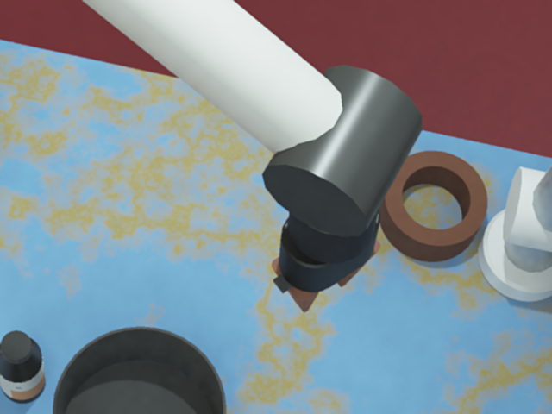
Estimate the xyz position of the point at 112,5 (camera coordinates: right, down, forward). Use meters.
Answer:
(-0.115, -0.141, 1.084)

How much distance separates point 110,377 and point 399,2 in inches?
58.13

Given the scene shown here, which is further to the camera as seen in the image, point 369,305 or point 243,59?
point 369,305

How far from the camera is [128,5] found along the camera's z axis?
108.1cm

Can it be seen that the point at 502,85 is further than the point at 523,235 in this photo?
Yes

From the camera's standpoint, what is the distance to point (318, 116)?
3.690 feet

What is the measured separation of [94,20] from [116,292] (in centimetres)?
127.3

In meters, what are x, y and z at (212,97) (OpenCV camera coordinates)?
(-0.046, -0.079, 1.122)

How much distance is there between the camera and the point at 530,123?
2839mm

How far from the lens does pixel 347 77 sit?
115.2cm

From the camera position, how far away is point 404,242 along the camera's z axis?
168.3cm

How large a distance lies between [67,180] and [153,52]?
2.031ft

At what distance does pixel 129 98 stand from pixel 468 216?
0.41 m

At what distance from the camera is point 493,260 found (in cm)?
167.6

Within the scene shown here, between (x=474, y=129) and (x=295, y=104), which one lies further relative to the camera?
(x=474, y=129)

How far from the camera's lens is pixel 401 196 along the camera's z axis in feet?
5.52

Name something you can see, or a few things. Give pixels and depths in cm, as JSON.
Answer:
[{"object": "bottle", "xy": [21, 367], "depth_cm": 151.3}]

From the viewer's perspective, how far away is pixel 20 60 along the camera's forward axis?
1.76m
